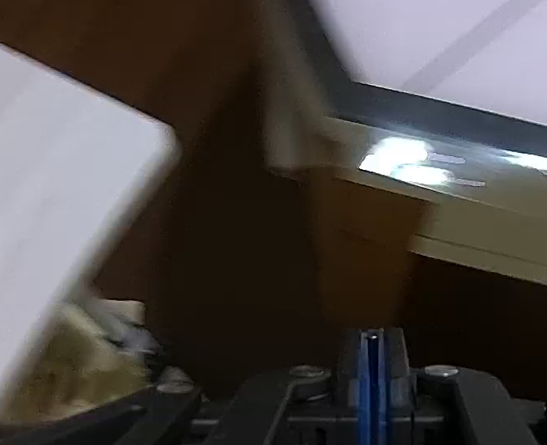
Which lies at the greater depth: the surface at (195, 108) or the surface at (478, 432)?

The surface at (195, 108) is further away.

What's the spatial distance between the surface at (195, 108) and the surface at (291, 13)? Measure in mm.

Looks like 962 mm.

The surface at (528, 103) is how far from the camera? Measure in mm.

215 mm, roughly.

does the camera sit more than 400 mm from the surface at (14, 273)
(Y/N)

N.

